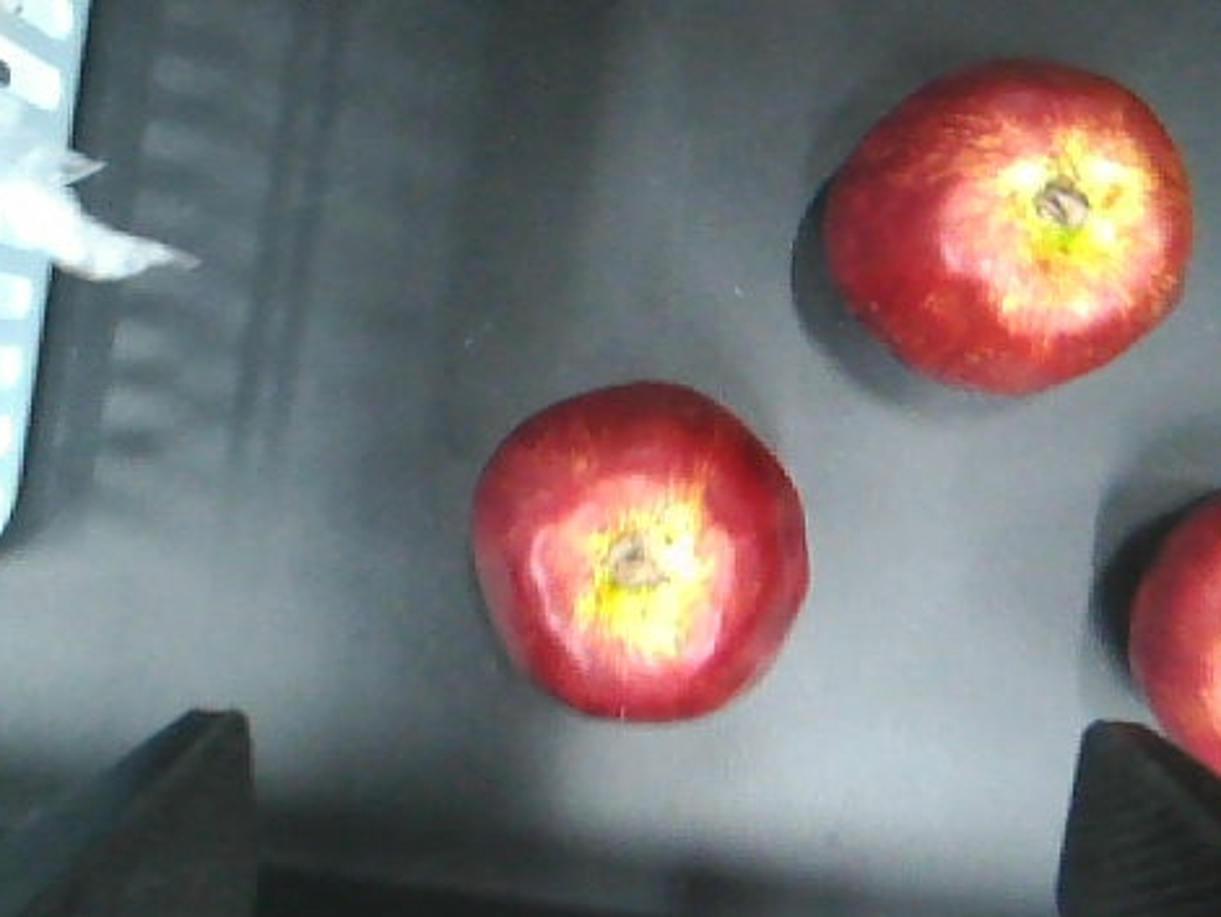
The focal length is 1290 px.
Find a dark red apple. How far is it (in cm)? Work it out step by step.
Location: (1011, 216)
Edge pixels: (848, 308), (1173, 145)
Size in the image = √((1173 − 848)² + (308 − 145)²) = 364 px
Real size ≈ 7.3 cm
Distance = focal length × real size ÷ size in the image = 1290 × 7.3 ÷ 364 = 25.9 cm
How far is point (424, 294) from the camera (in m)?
0.325
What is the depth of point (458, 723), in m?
0.334
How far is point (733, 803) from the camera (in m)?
0.333
